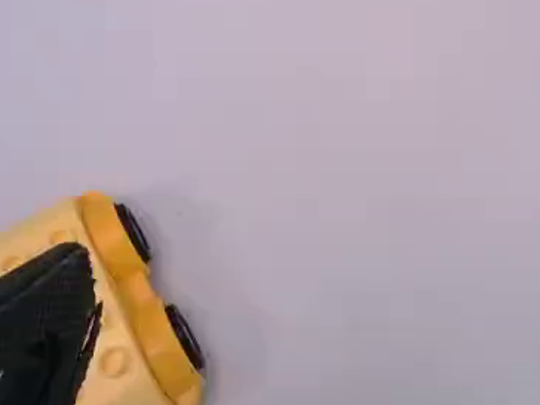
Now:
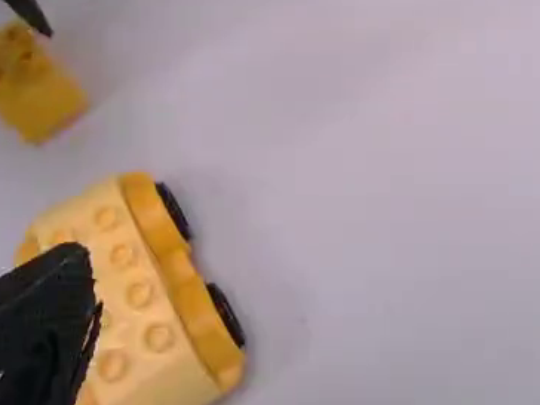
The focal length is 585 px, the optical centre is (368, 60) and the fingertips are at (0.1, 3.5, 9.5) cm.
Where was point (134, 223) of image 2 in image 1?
[91, 245]
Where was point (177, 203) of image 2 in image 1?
[137, 224]
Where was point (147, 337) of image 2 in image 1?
[103, 362]
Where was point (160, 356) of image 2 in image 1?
[117, 381]
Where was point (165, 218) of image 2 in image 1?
[123, 240]
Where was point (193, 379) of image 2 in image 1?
[151, 402]
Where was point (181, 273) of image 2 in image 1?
[139, 296]
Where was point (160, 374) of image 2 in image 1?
[117, 399]
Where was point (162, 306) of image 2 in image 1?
[119, 330]
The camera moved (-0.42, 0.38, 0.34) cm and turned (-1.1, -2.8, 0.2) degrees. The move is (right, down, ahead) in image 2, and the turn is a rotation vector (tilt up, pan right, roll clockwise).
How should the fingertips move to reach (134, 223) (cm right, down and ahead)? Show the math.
Same point in image 1: (91, 245)
Lens distortion: small
With the camera's turn undone = (91, 245) rotated by (1.1, 2.8, -0.2) degrees = (127, 230)
Parallax in x = 127 - 134 = -7 px, too small to triangulate
Estimated depth ≈ 21.7 cm
Right of the camera = (x - centre x) × depth / focal length = (134 - 368) × 21.7 / 585 = -8.7 cm
Down from the camera = (y - centre y) × depth / focal length = (223 - 60) × 21.7 / 585 = 6.0 cm
From the fingertips = (right, down, depth) - fingertips = (-8.7, 6.0, 21.7) - (0.1, 3.5, 9.5) = (-8.8, 2.5, 12.2) cm
Between the fingers? no
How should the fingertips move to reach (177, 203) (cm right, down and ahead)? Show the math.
Same point in image 1: (137, 224)
Lens distortion: small
With the camera's turn undone = (137, 224) rotated by (1.1, 2.8, -0.2) degrees = (171, 210)
Parallax in y = 210 - 203 = 7 px, too small to triangulate
Estimated depth ≈ 24.7 cm
Right of the camera = (x - centre x) × depth / focal length = (177 - 368) × 24.7 / 585 = -8.1 cm
Down from the camera = (y - centre y) × depth / focal length = (203 - 60) × 24.7 / 585 = 6.0 cm
From the fingertips = (right, down, depth) - fingertips = (-8.1, 6.0, 24.7) - (0.1, 3.5, 9.5) = (-8.2, 2.5, 15.2) cm
Between the fingers? no
